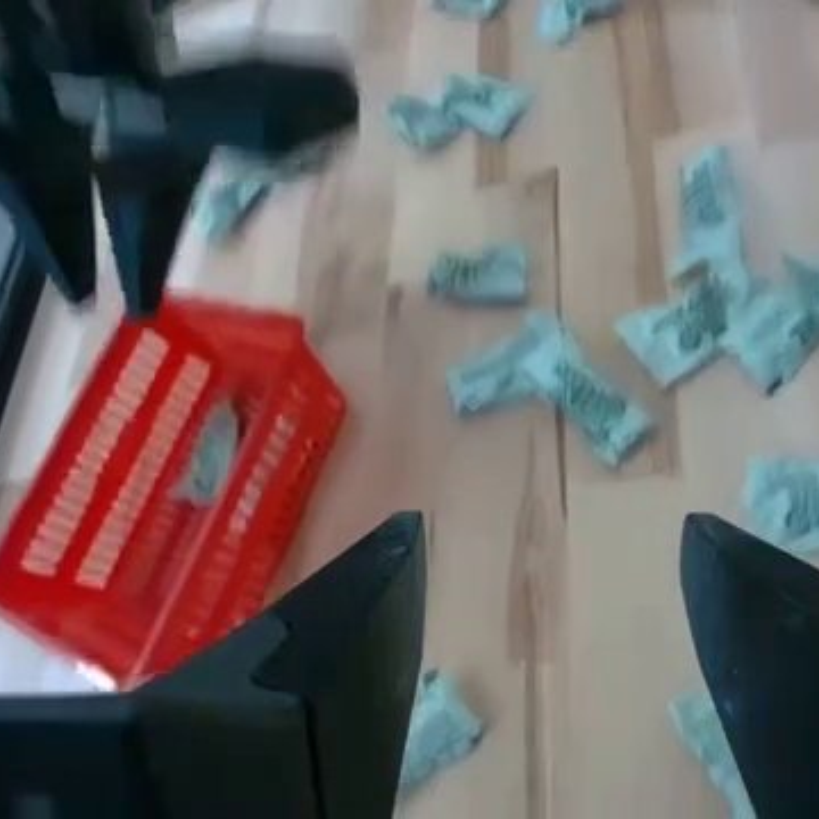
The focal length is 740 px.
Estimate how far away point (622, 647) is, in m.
0.245
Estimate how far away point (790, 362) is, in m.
0.256
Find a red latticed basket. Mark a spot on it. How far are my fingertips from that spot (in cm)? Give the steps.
Where the fingertips would meet: at (557, 545), depth ~ 11.0 cm
Red latticed basket: at (130, 569), depth ~ 34.7 cm
Ahead = object depth - fingertip depth = 34.7 - 11.0 = 23.7 cm
Right of the fingertips ~ -18.0 cm
Down from the fingertips ~ 5.4 cm
Total distance = sqrt(ahead**2 + right**2 + down**2) = sqrt(23.7**2 + (-18.0)**2 + 5.4**2) = 30.2 cm
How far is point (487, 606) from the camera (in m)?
0.271
